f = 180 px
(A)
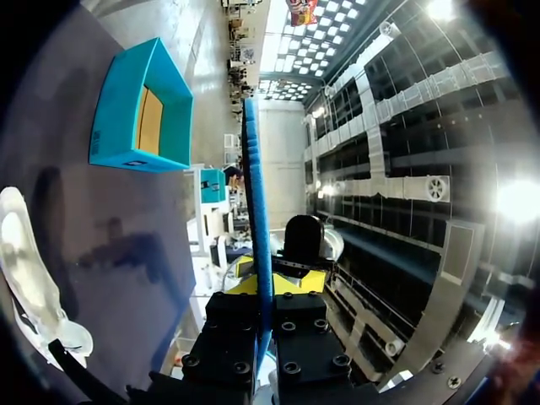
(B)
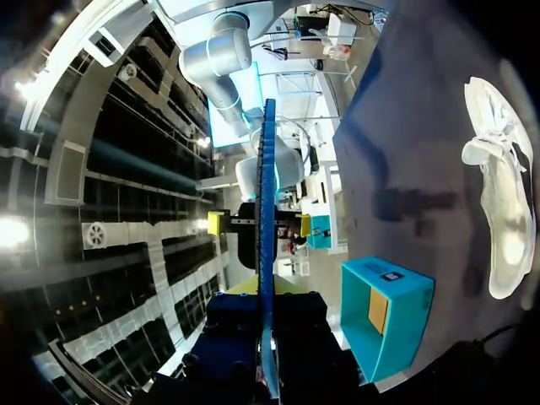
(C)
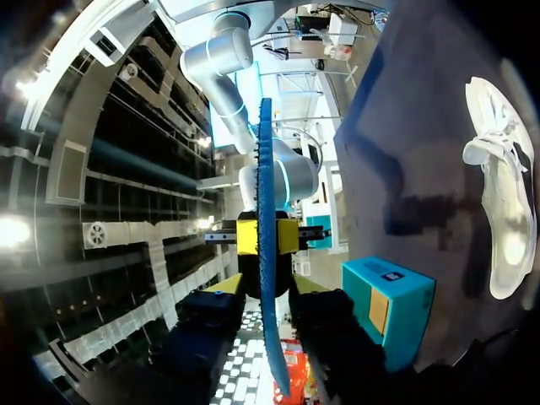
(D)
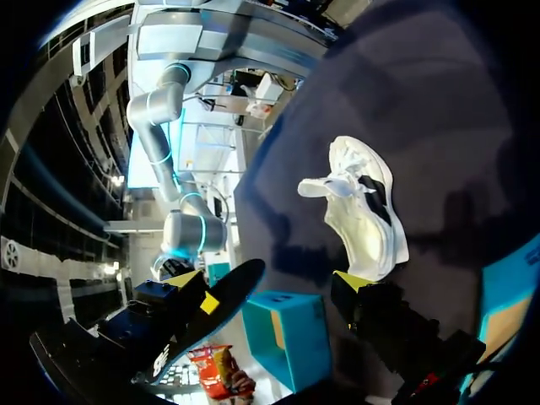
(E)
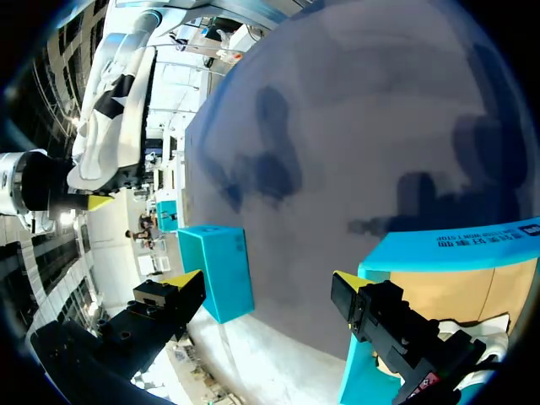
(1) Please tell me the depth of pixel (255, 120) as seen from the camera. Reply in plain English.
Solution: Measured from the camera, pixel (255, 120) is 0.47m away.
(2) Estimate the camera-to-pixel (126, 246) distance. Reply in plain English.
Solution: From the viewpoint of this photo, pixel (126, 246) is 4.89m away.
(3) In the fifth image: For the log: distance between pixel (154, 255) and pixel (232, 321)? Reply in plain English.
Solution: Measured point to point, pixel (154, 255) and pixel (232, 321) are 4.46m apart.
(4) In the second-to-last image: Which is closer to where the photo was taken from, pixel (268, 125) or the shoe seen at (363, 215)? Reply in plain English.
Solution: Looking at pixel (268, 125) and the shoe seen at (363, 215), the camera sits closer to the shoe seen at (363, 215).
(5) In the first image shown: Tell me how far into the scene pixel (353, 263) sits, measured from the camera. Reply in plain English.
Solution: The depth of pixel (353, 263) is 5.41m.
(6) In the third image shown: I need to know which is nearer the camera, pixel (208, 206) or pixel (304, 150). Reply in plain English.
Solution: In the comparison between pixel (208, 206) and pixel (304, 150), the closer to the camera is pixel (304, 150).
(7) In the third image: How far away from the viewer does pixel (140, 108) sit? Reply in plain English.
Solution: Pixel (140, 108) lies at roughly 3.44m from the camera.
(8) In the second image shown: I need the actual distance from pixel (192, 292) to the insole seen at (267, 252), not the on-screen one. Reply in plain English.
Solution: The insole seen at (267, 252) lies at a distance from pixel (192, 292) of about 7.19m.
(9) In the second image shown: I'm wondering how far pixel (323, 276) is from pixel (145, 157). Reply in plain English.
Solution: The Euclidean distance from pixel (145, 157) to pixel (323, 276) measures 6.17m.
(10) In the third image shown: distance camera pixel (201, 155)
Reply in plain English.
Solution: Pixel (201, 155) lies at roughly 6.75m from the camera.
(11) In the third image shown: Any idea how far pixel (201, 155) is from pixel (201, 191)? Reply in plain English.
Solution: Taking depth into account, pixel (201, 155) and pixel (201, 191) are 1.51m apart.
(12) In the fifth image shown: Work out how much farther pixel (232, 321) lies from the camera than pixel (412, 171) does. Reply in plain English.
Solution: Compared with pixel (412, 171), pixel (232, 321) is farther from the lens by 2.39m.
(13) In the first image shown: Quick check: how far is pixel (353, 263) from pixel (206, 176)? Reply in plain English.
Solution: The vector from pixel (353, 263) to pixel (206, 176) has a length of 5.70m.
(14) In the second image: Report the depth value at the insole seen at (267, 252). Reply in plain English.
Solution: Along the camera's viewing axis, the insole seen at (267, 252) is 0.09m out.
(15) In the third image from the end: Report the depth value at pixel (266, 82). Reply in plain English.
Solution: The estimated depth of pixel (266, 82) from the camera is 2.79m.
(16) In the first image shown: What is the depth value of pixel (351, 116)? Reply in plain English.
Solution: The range from the camera to pixel (351, 116) is 5.71m.
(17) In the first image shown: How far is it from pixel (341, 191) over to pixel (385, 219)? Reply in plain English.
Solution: distance from pixel (341, 191) to pixel (385, 219) is roughly 2.42m
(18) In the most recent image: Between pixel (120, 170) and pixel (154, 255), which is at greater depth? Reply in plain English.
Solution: Measured from the camera, the farther of pixel (120, 170) and pixel (154, 255) is pixel (154, 255).
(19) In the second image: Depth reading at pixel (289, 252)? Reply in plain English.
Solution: The estimated depth of pixel (289, 252) from the camera is 7.44m.
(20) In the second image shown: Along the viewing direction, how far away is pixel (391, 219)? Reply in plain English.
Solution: Measured from the camera, pixel (391, 219) is 0.46m away.
